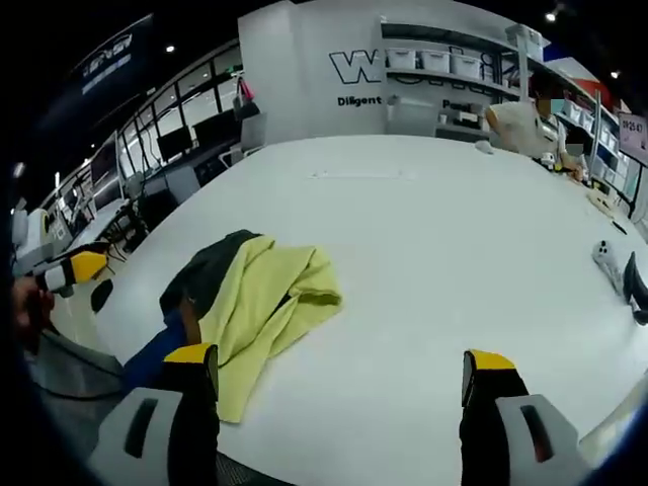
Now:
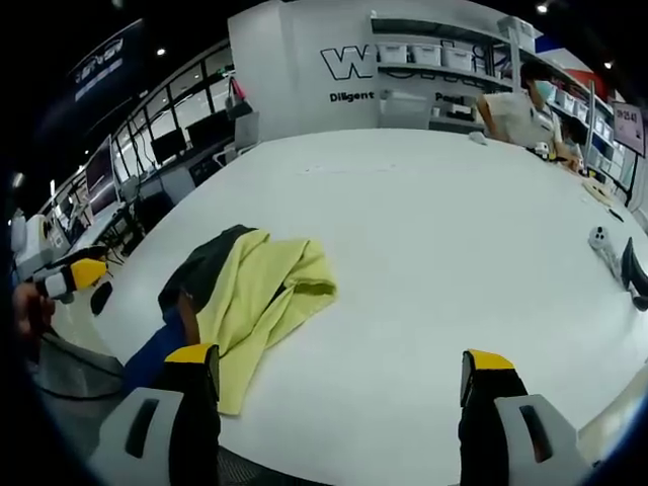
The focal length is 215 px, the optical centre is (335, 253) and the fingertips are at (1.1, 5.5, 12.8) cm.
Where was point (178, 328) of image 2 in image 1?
[179, 332]
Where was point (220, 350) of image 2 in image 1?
[219, 352]
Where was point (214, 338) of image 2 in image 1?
[216, 345]
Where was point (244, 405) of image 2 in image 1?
[245, 413]
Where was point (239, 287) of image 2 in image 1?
[243, 293]
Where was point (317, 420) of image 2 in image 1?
[318, 430]
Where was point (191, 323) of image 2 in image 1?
[193, 328]
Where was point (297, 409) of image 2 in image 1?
[299, 418]
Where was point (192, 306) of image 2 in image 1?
[195, 311]
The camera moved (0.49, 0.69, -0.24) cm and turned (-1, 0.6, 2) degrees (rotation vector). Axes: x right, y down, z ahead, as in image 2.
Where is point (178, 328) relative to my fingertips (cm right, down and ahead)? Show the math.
In image 1: (179, 332)
Lens distortion: too large to triangulate
Estimated depth ≈ 20.4 cm
Right of the camera ≈ -19.7 cm
Down from the camera ≈ 9.5 cm
From the fingertips = (right, down, depth) - fingertips = (-19.7, 9.5, 20.4) - (1.1, 5.5, 12.8) = (-20.8, 4.0, 7.6) cm
Between the fingers? no
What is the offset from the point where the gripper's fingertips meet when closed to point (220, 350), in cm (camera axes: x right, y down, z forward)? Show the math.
In image 1: (219, 352)
Lens distortion: too large to triangulate
Estimated depth ≈ 17.5 cm
Right of the camera ≈ -11.5 cm
Down from the camera ≈ 9.7 cm
From the fingertips = (right, down, depth) - fingertips = (-11.5, 9.7, 17.5) - (1.1, 5.5, 12.8) = (-12.6, 4.2, 4.7) cm
Between the fingers? no
